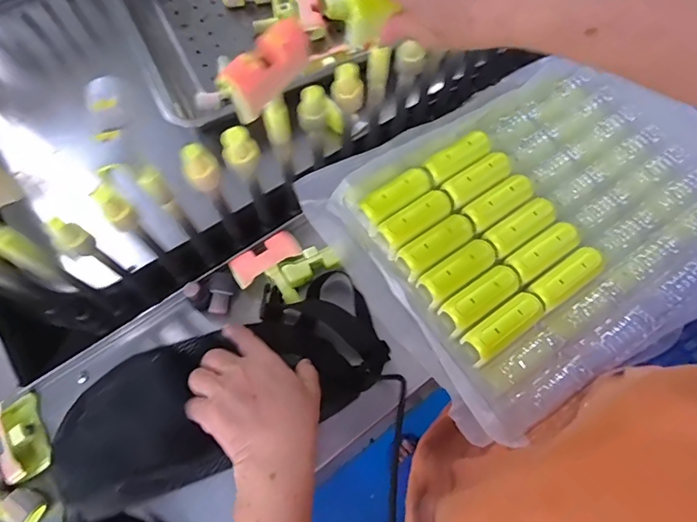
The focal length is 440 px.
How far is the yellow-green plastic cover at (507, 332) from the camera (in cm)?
38.6
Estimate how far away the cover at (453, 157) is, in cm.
44.7
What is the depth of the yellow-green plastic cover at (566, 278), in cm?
40.4
